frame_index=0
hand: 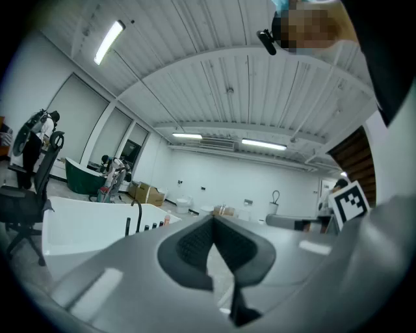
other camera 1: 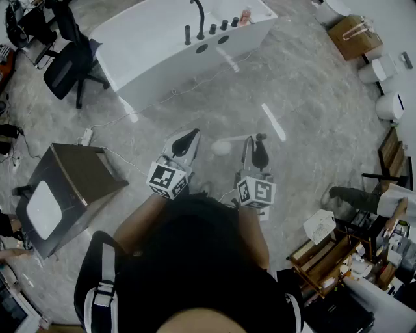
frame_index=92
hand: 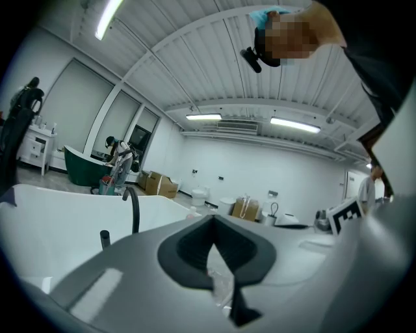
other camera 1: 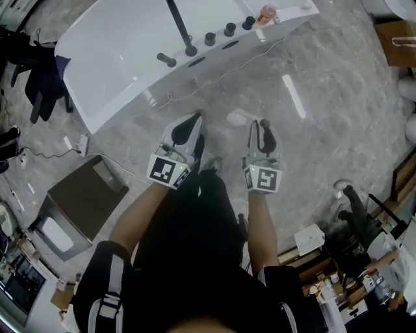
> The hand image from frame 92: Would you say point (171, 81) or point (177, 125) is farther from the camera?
point (177, 125)
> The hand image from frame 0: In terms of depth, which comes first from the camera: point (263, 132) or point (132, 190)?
point (263, 132)
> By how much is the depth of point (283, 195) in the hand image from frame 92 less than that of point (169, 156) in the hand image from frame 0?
205 centimetres
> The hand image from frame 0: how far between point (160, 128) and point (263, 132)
about 314 centimetres
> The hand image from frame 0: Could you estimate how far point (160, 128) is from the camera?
about 306 centimetres
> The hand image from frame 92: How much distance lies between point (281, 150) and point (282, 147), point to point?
about 11 centimetres
